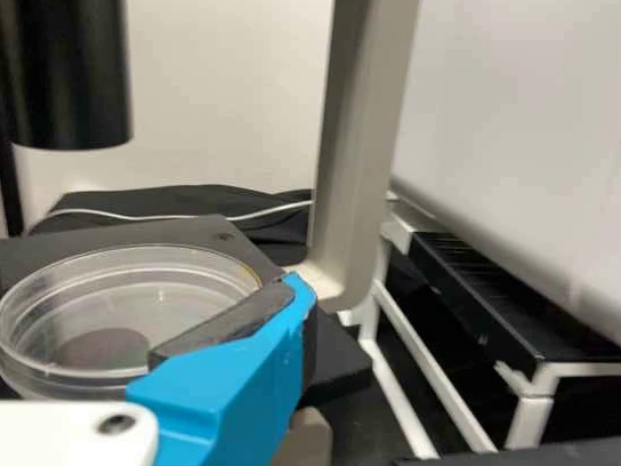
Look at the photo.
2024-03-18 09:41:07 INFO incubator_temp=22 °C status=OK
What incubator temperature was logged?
22 °C
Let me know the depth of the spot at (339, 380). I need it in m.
0.197
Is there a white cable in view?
Yes, at the back.
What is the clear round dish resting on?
The clear dish is on a flat dark platform.
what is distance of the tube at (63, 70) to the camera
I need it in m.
0.164
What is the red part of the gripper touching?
The gripper's coloured part is bright blue, not red.
